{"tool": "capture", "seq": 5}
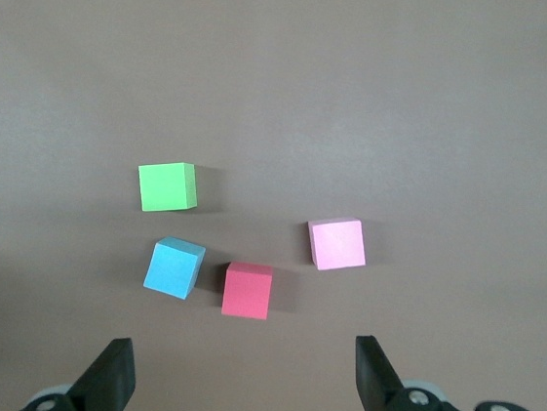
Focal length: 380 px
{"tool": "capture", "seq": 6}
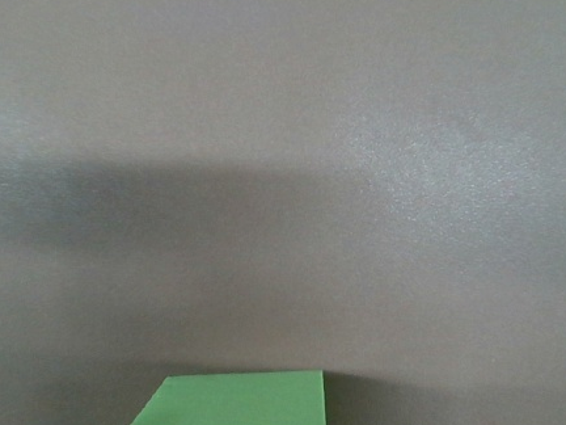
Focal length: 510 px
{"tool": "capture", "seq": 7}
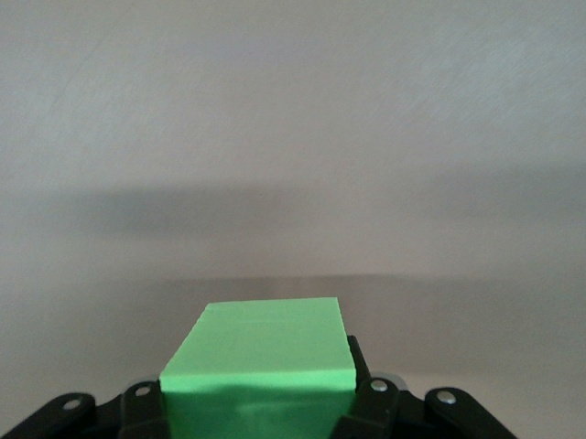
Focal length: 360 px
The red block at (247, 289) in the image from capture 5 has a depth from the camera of 49.5 cm.
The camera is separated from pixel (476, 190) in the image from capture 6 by 18.4 cm.
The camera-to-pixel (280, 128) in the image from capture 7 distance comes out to 20.6 cm.
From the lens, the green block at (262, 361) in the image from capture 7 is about 11.0 cm away.
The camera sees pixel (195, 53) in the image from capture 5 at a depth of 53.3 cm.
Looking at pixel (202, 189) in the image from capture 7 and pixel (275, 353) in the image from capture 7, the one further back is pixel (202, 189) in the image from capture 7.
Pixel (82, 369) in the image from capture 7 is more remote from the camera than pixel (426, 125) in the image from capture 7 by 5.4 cm.
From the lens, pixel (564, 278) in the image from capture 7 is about 20.9 cm away.
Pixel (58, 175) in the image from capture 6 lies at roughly 19.1 cm from the camera.
